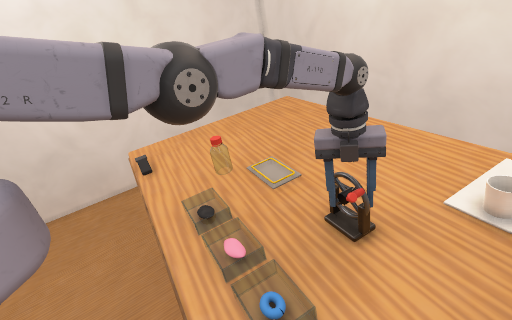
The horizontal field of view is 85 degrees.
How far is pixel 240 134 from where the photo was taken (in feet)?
4.200

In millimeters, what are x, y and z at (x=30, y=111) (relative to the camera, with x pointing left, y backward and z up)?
(181, -224, 39)

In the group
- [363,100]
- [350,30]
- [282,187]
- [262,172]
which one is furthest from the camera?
[350,30]

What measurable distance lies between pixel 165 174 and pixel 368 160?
0.773 metres

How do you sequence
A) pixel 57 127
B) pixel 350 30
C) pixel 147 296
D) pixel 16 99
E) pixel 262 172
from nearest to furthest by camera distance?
pixel 16 99, pixel 262 172, pixel 147 296, pixel 350 30, pixel 57 127

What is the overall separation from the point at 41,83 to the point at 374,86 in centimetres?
189.8

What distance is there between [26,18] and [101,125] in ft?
2.721

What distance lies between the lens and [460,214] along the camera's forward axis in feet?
2.056

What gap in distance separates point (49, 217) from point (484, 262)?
9.264 feet

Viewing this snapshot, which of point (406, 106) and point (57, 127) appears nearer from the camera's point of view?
point (406, 106)

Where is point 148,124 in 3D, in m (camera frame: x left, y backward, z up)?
(0.949, -2.465, 0.313)

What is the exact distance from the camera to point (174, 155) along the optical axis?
1.210m

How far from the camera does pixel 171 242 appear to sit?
2.374ft

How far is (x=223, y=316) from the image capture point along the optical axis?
51.8 centimetres

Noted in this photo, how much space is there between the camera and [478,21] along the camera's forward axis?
121.5cm

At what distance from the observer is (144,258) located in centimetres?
175.1

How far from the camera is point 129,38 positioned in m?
2.180

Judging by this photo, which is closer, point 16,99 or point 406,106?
point 16,99

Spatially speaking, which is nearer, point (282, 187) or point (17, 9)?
point (282, 187)

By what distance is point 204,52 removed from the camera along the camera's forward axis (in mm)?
300

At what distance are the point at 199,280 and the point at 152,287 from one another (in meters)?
1.133

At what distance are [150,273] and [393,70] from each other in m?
1.866

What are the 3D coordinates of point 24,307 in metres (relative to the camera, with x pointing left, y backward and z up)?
(1.314, -1.585, -0.837)
